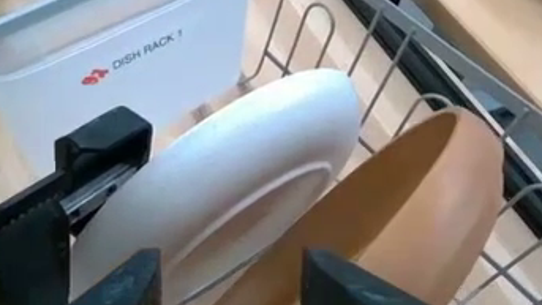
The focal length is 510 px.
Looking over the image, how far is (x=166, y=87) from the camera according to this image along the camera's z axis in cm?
35.8

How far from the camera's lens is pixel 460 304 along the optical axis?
0.38 metres

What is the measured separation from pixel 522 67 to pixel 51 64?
0.45m

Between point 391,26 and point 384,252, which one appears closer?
point 384,252

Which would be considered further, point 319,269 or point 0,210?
point 0,210

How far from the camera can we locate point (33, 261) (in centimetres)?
15.3

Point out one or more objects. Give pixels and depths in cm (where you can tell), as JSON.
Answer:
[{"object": "white plate", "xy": [228, 209], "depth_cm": 22.0}, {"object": "tan divided plate", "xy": [389, 225]}]

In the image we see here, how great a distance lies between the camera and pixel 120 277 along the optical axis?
0.08 metres

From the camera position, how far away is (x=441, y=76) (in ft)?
1.67

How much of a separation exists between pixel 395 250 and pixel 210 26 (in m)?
0.26

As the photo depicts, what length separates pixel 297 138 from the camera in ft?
0.77

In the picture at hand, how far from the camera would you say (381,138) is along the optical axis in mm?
468

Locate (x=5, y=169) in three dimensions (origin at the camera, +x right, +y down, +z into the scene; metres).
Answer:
(-0.220, 0.013, 0.394)

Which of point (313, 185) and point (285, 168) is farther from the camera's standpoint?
point (313, 185)

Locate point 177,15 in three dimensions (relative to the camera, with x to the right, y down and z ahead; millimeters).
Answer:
(-59, -86, 321)

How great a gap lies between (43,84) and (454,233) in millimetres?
236

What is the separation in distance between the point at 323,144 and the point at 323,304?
16.0 centimetres

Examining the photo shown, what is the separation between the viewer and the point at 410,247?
129 mm
